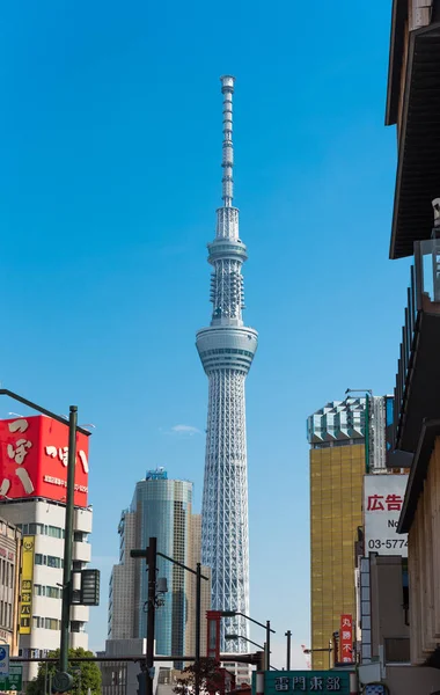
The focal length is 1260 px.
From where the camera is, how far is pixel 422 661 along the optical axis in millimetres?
34344

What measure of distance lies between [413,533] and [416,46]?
16501mm

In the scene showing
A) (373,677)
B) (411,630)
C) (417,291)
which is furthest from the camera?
(373,677)

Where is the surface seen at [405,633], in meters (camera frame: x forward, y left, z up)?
(49.62, -7.29, -11.20)

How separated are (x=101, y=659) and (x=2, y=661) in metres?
26.8

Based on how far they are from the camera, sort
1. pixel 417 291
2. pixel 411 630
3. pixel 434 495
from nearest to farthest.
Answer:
pixel 417 291
pixel 434 495
pixel 411 630

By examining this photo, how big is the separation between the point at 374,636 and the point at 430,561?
25083 millimetres

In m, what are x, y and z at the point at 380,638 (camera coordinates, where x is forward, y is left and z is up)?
(49.88, -6.32, -11.48)

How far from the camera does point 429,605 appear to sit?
89.2ft

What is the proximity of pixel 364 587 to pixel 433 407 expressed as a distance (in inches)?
1174

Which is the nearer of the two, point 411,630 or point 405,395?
point 405,395

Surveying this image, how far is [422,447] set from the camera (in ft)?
83.0

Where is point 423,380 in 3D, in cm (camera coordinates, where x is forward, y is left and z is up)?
(2338, -376, -61)

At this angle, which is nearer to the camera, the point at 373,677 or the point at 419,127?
the point at 419,127

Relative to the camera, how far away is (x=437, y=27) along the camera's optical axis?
2050 centimetres

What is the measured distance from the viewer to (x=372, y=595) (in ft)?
172

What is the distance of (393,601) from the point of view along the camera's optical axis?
2015 inches

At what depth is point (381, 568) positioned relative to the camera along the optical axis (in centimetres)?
5119

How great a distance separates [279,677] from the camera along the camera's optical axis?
156 feet

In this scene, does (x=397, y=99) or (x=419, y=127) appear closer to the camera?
(x=419, y=127)

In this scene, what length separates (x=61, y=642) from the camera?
1070 inches

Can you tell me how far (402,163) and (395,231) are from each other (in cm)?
643

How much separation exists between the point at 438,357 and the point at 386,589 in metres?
31.5
